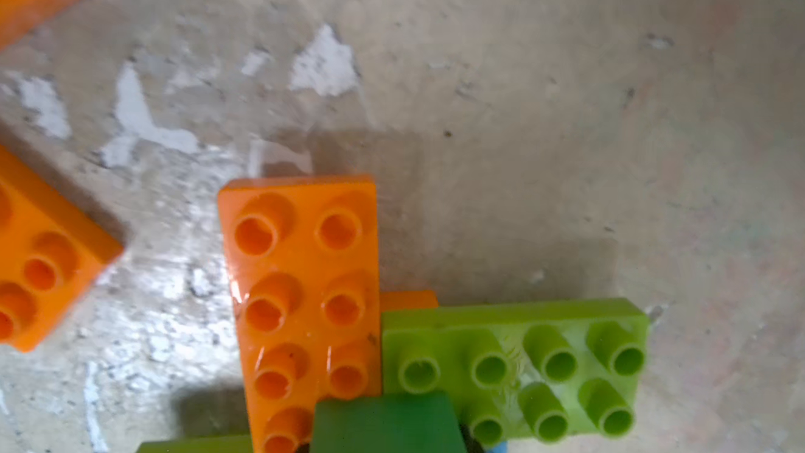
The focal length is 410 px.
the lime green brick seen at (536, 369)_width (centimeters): 3.1
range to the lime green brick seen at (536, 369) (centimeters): 9.4
